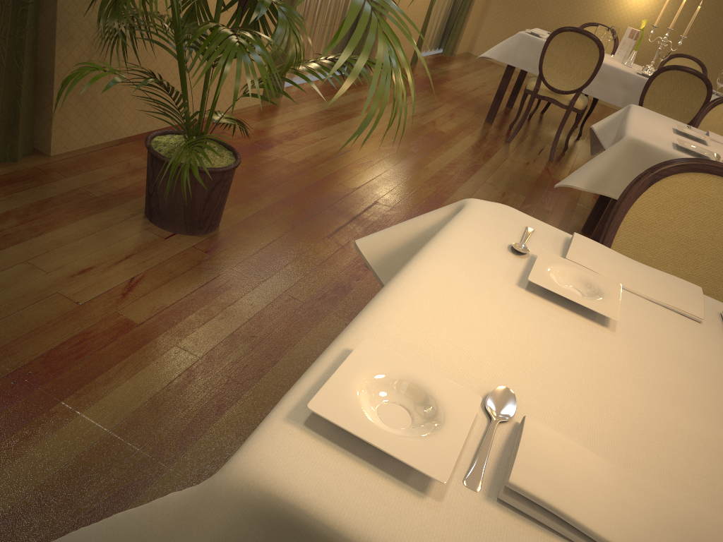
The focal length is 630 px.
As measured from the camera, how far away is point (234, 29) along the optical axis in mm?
1900

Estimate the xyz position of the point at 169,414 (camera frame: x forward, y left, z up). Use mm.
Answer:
(1606, 492, -369)

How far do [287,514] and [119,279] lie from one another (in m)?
1.63

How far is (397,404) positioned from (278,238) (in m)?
1.90

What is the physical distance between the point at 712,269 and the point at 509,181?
104 inches

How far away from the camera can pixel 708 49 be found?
743cm

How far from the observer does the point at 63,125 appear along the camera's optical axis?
258cm

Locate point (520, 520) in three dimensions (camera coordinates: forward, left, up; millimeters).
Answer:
(627, -160, -250)

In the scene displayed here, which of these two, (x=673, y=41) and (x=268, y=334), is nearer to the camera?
(x=268, y=334)

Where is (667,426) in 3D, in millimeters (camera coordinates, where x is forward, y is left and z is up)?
(846, -414, -210)

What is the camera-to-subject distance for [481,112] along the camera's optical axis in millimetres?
5625

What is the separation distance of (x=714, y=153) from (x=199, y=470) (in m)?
2.51

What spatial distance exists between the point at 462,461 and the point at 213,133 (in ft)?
9.71

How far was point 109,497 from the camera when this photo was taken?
136 cm

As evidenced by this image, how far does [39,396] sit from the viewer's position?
5.03ft

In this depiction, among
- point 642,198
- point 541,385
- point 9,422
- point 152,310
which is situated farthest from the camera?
point 152,310

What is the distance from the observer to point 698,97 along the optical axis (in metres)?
4.36

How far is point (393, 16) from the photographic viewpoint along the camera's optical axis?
543 centimetres

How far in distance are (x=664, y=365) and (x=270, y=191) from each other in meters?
2.20

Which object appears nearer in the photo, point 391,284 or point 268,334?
point 391,284

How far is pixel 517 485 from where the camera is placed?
63 centimetres

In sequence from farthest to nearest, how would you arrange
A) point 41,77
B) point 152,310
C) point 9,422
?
point 41,77 > point 152,310 > point 9,422

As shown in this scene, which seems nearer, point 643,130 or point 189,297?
point 189,297
